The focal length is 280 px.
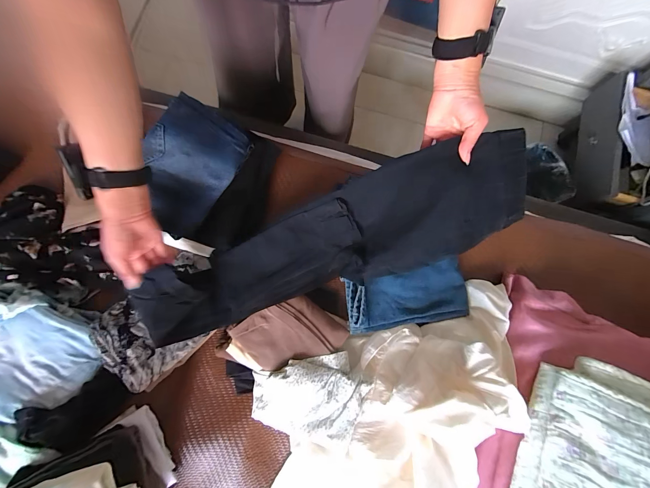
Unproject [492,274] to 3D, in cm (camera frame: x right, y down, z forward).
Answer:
(36.2, 6.6, 60.0)

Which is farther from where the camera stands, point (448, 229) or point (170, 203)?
point (170, 203)

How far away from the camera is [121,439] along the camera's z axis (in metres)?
0.485

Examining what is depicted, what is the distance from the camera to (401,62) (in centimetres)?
109.3

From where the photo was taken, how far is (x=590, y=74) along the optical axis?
2.914ft

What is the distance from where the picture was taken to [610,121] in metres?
0.740

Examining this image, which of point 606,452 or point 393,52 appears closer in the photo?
point 606,452

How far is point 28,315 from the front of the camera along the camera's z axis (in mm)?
524

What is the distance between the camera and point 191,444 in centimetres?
54.9

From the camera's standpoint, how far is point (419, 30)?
1.028m

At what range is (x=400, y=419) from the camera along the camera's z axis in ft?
1.549

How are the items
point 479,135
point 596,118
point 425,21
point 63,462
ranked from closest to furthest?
point 479,135
point 63,462
point 596,118
point 425,21

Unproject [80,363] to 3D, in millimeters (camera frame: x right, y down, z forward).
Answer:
(-472, 231, 536)

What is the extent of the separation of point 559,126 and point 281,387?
127.6cm

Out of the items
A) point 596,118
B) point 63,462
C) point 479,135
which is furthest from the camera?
point 596,118

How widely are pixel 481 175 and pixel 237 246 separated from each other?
1.444 ft

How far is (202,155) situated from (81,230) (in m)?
0.341

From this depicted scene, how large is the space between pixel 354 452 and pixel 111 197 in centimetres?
54.8

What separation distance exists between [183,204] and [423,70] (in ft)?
3.366

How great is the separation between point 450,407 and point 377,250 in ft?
0.921

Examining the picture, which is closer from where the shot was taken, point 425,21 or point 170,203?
point 170,203

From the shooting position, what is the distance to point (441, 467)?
0.479 metres

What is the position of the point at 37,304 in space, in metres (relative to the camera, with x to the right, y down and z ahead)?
(-0.544, 0.113, 0.525)
